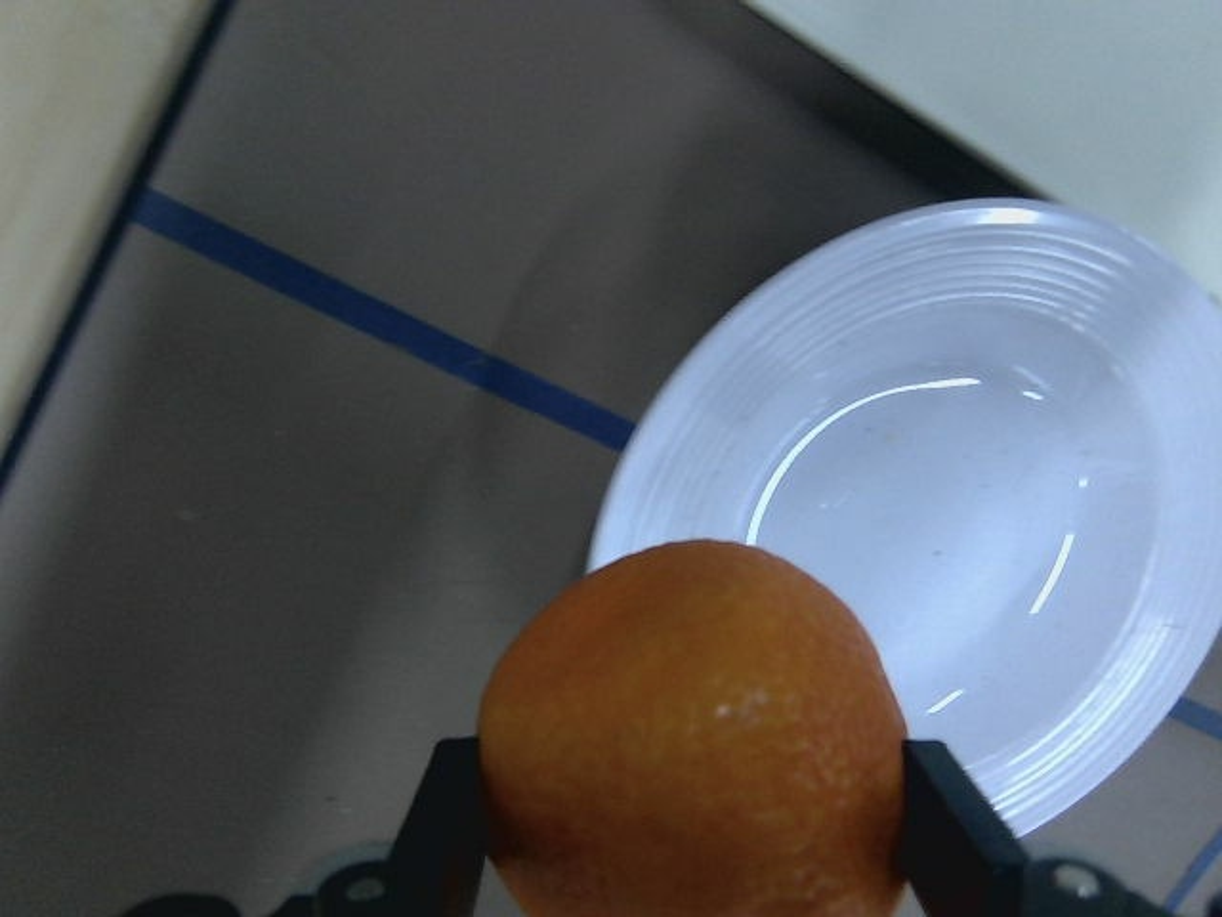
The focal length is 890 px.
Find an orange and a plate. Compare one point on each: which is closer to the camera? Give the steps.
Orange: pixel (694, 725), depth ~ 13.2 cm
Plate: pixel (957, 415), depth ~ 27.3 cm
Comparison: 13.2 < 27.3
Answer: orange
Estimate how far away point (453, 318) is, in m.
0.239
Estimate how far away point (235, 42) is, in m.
0.210
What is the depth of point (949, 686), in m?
0.299
